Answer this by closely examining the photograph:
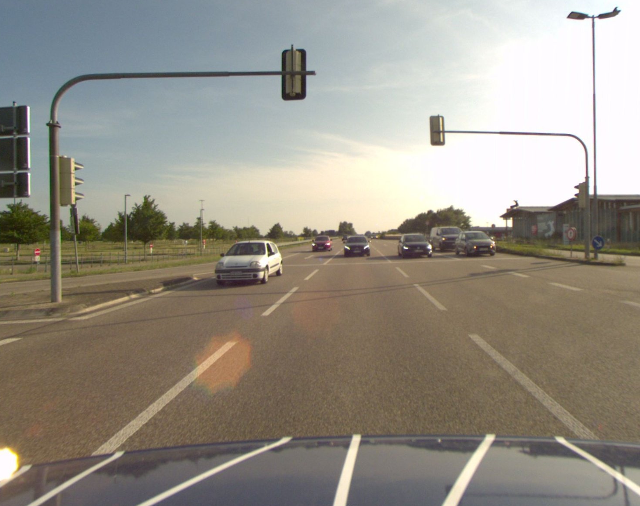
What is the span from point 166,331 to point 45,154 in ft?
17.4

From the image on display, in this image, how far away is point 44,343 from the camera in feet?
23.4

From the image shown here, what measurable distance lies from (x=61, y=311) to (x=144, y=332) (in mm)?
3225

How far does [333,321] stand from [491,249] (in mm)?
17327

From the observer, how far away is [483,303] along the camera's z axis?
8591 mm

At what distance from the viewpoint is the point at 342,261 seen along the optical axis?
23476mm

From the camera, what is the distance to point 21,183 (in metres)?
10.2

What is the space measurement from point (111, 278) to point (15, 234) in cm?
4183

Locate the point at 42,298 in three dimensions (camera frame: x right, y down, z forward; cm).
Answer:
(-751, 122, 1175)

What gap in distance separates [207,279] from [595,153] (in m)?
16.9

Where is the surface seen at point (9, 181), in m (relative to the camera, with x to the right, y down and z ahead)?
(-7.40, -1.74, 10.30)

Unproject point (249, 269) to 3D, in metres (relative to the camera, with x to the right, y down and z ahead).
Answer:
(-2.11, 0.50, 12.66)

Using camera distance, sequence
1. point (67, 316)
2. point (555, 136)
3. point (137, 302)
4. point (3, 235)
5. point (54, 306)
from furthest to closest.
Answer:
1. point (3, 235)
2. point (555, 136)
3. point (137, 302)
4. point (54, 306)
5. point (67, 316)

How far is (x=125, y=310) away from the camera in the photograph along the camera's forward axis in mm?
10007

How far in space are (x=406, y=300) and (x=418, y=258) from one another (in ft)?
46.7

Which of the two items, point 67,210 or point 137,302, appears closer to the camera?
point 67,210

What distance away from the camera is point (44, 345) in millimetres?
7020

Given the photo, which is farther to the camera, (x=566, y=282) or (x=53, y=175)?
(x=566, y=282)

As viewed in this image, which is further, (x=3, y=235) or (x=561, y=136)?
(x=3, y=235)

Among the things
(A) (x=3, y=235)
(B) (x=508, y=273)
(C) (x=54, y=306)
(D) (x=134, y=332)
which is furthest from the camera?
(A) (x=3, y=235)

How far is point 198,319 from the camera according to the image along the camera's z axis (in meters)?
8.51

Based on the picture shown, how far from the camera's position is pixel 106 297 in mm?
11306

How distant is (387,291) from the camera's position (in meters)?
11.2
